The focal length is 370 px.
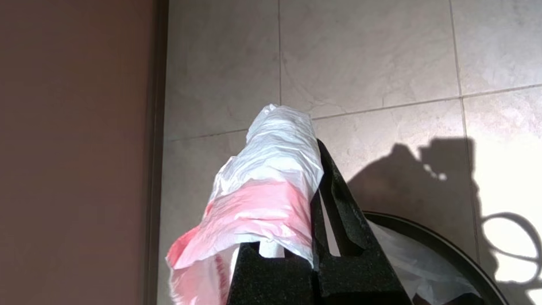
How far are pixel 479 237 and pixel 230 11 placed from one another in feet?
1.970

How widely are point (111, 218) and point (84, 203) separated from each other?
0.063 meters

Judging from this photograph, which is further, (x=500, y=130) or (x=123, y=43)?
(x=123, y=43)

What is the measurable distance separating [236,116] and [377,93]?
26.9 centimetres

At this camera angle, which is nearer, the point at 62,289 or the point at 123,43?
the point at 62,289

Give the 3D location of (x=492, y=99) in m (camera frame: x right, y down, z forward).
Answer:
(0.303, -0.072, 0.505)

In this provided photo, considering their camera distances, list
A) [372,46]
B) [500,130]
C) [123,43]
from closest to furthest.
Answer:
[500,130] < [372,46] < [123,43]

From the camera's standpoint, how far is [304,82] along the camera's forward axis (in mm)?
648

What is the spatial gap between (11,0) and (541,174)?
79.3cm

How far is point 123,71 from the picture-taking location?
2.400 feet

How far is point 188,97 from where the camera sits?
78.0cm

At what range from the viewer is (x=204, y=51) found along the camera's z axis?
774 mm

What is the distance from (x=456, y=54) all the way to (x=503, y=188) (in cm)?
20.1

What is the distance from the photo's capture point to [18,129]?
55.4 centimetres

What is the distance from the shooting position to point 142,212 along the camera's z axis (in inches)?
29.46

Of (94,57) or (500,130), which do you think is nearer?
(500,130)

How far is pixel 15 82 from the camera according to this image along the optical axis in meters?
0.555

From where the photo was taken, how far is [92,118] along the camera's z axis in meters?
0.665

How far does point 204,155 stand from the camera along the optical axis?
2.420 ft

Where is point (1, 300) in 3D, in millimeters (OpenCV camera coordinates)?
(-394, 217, 521)

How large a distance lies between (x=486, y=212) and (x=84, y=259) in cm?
64.2

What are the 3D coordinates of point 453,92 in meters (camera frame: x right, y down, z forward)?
(0.263, -0.086, 0.530)

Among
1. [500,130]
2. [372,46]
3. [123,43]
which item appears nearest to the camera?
[500,130]
